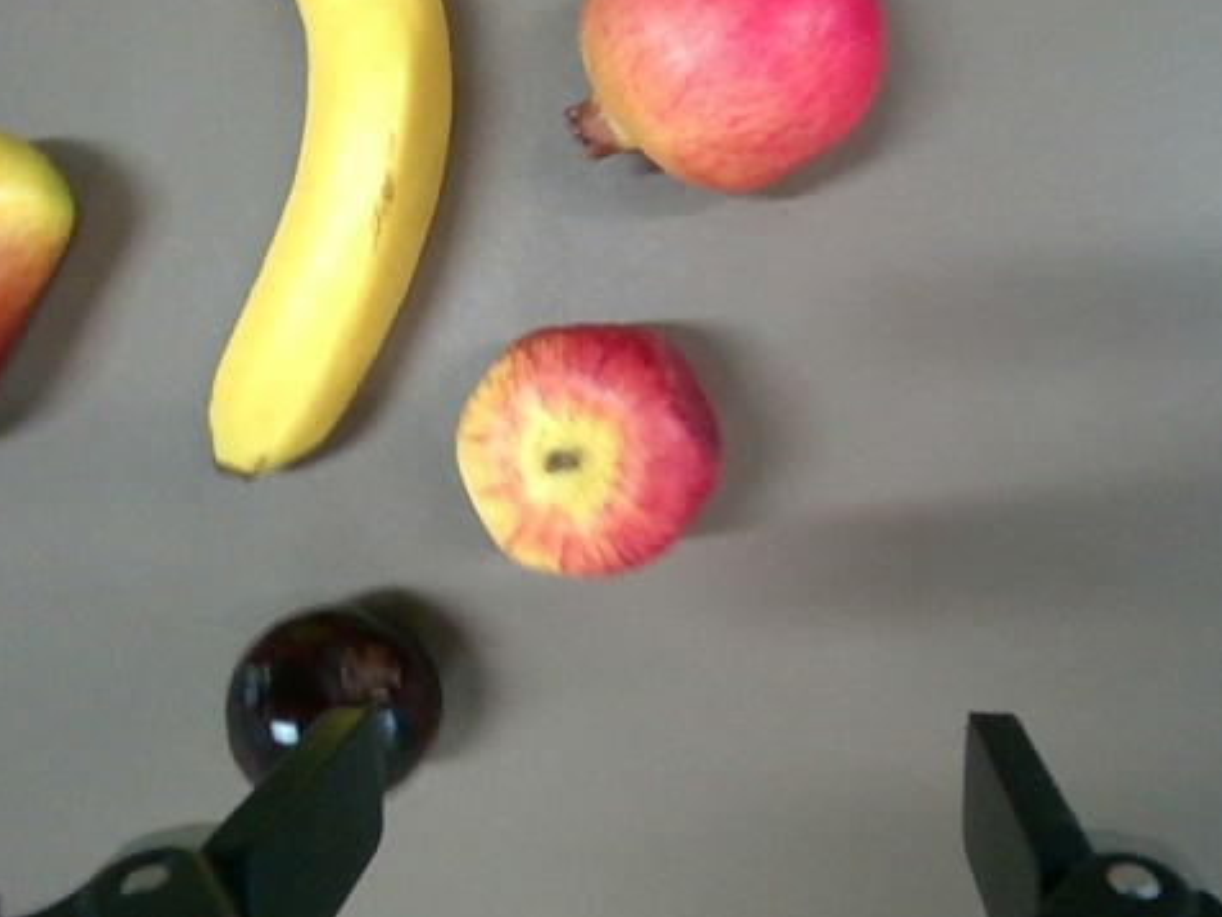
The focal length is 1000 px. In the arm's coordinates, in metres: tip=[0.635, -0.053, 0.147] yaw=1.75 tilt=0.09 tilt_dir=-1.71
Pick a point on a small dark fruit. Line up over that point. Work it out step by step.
Small dark fruit: at (319, 661)
Where the gripper would land: (743, 559)
Gap right in the picture: about -0.118 m
Gap up in the picture: about -0.019 m
Picture right, in the arm's axes = (cos(yaw), sin(yaw)) = (cos(1.75), sin(1.75)) = (-0.178, 0.984)
Picture up, in the arm's axes = (-sin(yaw), cos(yaw)) = (-0.984, -0.178)
Move = gap right * picture right + gap up * picture up = -0.118 * (-0.178, 0.984) + (-0.019) * (-0.984, -0.178) = (0.040, -0.113) m
Goal = tip + move = (0.635, -0.053) + (0.040, -0.113) = (0.675, -0.166) m
Length of the move = sqrt(0.040^2 + (-0.113)^2) = 0.120 m
Lined up to begin with (within 0.02 m)? 0.120 >= 0.02, so no
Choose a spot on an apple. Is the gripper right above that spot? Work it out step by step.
Apple: at (586, 432)
Where the gripper would land: (743, 559)
Gap right in the picture: about -0.034 m
Gap up in the picture: about 0.048 m
Picture right, in the arm's axes = (cos(yaw), sin(yaw)) = (cos(1.75), sin(1.75)) = (-0.178, 0.984)
Picture up, in the arm's axes = (-sin(yaw), cos(yaw)) = (-0.984, -0.178)
Move = gap right * picture right + gap up * picture up = -0.034 * (-0.178, 0.984) + 0.048 * (-0.984, -0.178) = (-0.041, -0.042) m
Goal = tip + move = (0.635, -0.053) + (-0.041, -0.042) = (0.594, -0.095) m
Length of the move = sqrt((-0.041)^2 + (-0.042)^2) = 0.059 m
Lined up (within 0.02 m)? 0.059 >= 0.02, so no
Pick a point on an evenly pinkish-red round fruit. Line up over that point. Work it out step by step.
Evenly pinkish-red round fruit: at (730, 19)
Where the gripper would land: (743, 559)
Gap right in the picture: about 0.005 m
Gap up in the picture: about 0.144 m
Picture right, in the arm's axes = (cos(yaw), sin(yaw)) = (cos(1.75), sin(1.75)) = (-0.178, 0.984)
Picture up, in the arm's axes = (-sin(yaw), cos(yaw)) = (-0.984, -0.178)
Move = gap right * picture right + gap up * picture up = 0.005 * (-0.178, 0.984) + 0.144 * (-0.984, -0.178) = (-0.143, -0.021) m
Goal = tip + move = (0.635, -0.053) + (-0.143, -0.021) = (0.492, -0.074) m
Length of the move = sqrt((-0.143)^2 + (-0.021)^2) = 0.145 m
Lined up to begin with (within 0.02 m)? 0.145 >= 0.02, so no
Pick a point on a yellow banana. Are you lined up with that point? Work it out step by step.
Yellow banana: at (324, 301)
Where the gripper would land: (743, 559)
Gap right in the picture: about -0.116 m
Gap up in the picture: about 0.083 m
Picture right, in the arm's axes = (cos(yaw), sin(yaw)) = (cos(1.75), sin(1.75)) = (-0.178, 0.984)
Picture up, in the arm's axes = (-sin(yaw), cos(yaw)) = (-0.984, -0.178)
Move = gap right * picture right + gap up * picture up = -0.116 * (-0.178, 0.984) + 0.083 * (-0.984, -0.178) = (-0.061, -0.129) m
Goal = tip + move = (0.635, -0.053) + (-0.061, -0.129) = (0.574, -0.182) m
Length of the move = sqrt((-0.061)^2 + (-0.129)^2) = 0.143 m
Lined up (within 0.02 m)? 0.143 >= 0.02, so no
